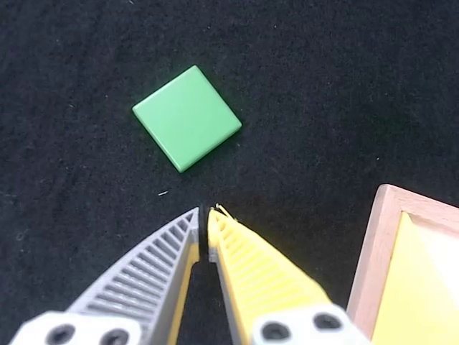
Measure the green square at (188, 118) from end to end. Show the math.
Real size ≈ 3.5 cm
Edge pixels: (163, 86), (212, 150)
Size in the image = √((212 − 163)² + (150 − 86)²) = 81 px
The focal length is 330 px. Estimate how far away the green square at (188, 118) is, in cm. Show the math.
Distance = focal length × real size / size in the image = 330 × 3.5 / 81 = 14.3 cm
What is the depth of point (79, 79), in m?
0.148
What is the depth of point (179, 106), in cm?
14.4
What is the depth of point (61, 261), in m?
0.139
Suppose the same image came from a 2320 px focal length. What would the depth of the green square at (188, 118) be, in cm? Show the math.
Distance = focal length × real size / size in the image = 2320 × 3.5 / 81 = 100.2 cm
